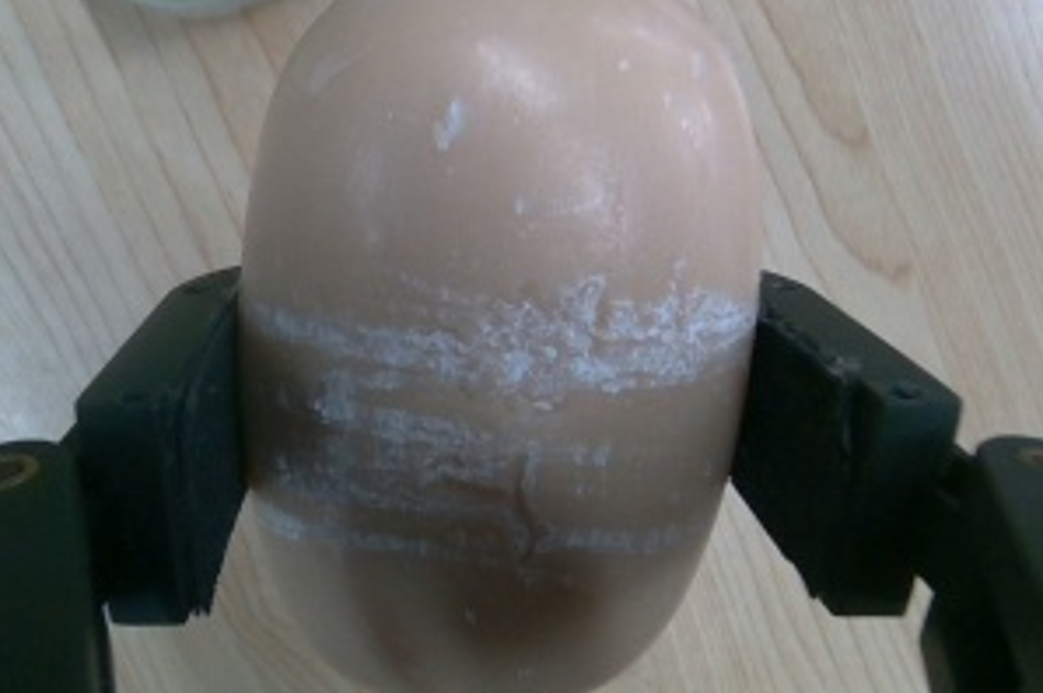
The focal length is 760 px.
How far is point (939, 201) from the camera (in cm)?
16.9
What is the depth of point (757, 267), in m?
0.072
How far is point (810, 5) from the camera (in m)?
0.160
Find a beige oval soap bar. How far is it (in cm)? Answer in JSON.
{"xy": [498, 278], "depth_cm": 6.2}
